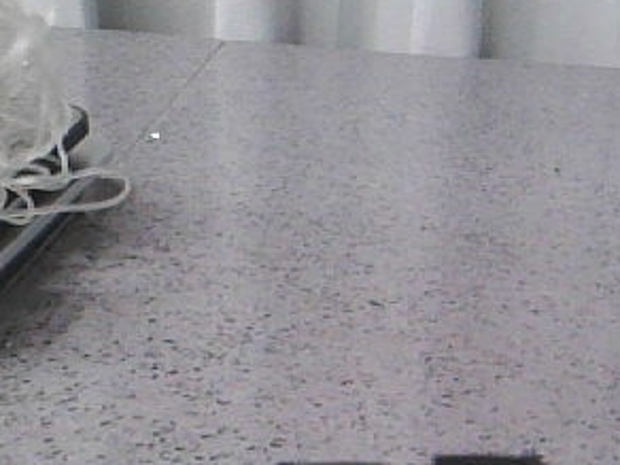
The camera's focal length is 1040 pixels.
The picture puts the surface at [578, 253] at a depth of 40.4 centimetres.
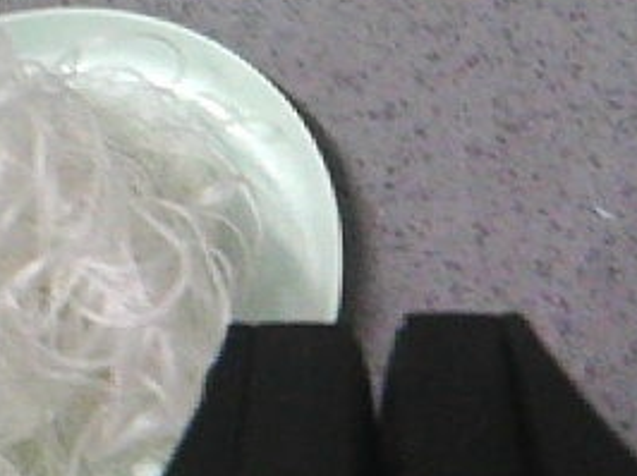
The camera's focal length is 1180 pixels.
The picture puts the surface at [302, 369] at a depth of 10.0 centimetres.
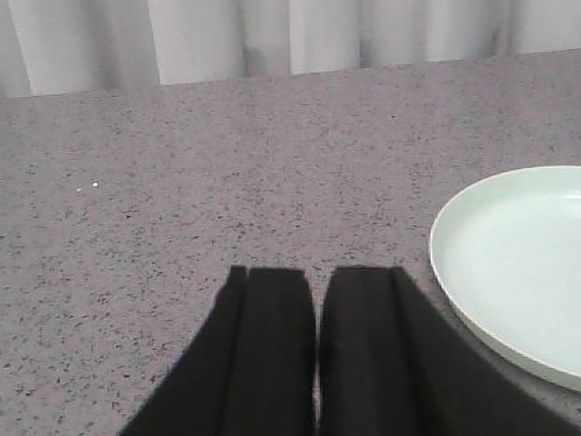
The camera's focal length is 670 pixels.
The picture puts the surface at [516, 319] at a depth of 35.2 centimetres.
